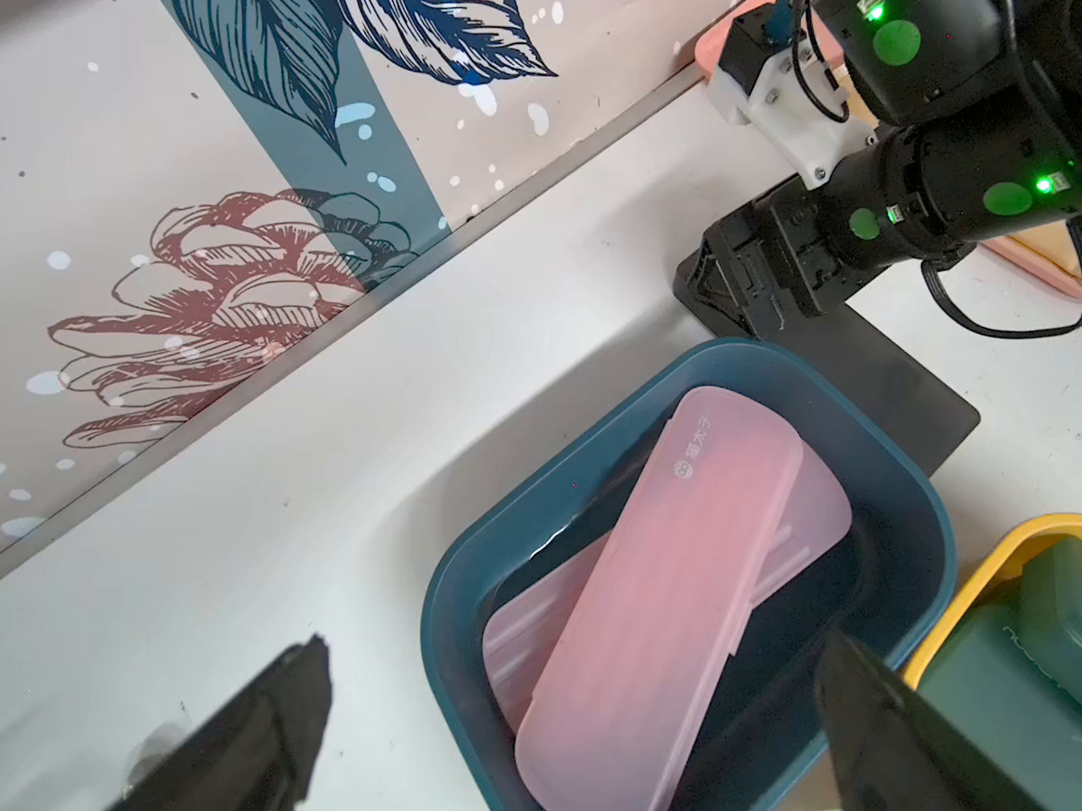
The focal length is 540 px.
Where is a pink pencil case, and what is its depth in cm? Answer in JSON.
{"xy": [666, 601], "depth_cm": 27.8}
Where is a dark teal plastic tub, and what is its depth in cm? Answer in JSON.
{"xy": [875, 587], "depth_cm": 29.9}
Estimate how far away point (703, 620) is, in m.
0.273
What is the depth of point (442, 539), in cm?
34.2
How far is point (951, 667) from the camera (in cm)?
24.1
